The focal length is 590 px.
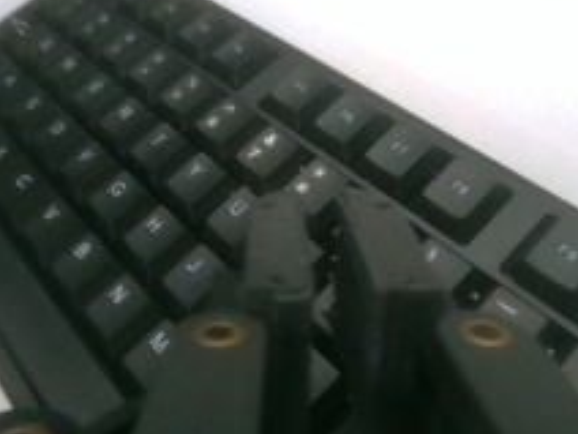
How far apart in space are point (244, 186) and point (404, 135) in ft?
0.15

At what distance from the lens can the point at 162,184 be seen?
0.17 meters

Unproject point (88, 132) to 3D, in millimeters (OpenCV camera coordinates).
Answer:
(-66, -28, 191)

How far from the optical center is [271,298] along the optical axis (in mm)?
72

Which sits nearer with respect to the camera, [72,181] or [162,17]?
[72,181]

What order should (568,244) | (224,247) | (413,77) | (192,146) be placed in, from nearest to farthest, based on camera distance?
(568,244) < (224,247) < (192,146) < (413,77)

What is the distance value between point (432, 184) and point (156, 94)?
0.09 metres

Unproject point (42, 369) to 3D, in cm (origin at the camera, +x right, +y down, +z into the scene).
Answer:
(-6.1, 3.8, 14.6)

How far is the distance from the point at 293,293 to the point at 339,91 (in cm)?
11.1

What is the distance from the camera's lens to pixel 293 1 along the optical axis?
23.3cm

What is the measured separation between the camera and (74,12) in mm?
220

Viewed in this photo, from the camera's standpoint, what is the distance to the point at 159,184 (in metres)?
0.17

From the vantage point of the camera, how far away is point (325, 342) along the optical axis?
12.2 centimetres

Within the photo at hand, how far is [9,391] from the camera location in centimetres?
14.8

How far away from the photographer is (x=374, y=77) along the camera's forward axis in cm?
20.3

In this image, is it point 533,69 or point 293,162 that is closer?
point 293,162

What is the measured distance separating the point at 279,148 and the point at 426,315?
0.10 meters

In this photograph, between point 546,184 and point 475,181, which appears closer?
point 475,181

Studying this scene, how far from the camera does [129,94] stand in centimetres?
19.7

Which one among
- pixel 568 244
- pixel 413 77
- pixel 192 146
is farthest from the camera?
pixel 413 77

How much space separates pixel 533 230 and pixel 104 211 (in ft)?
0.37

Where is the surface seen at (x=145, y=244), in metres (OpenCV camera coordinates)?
(-0.038, 0.007, 0.157)

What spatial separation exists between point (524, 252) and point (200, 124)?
0.10 meters
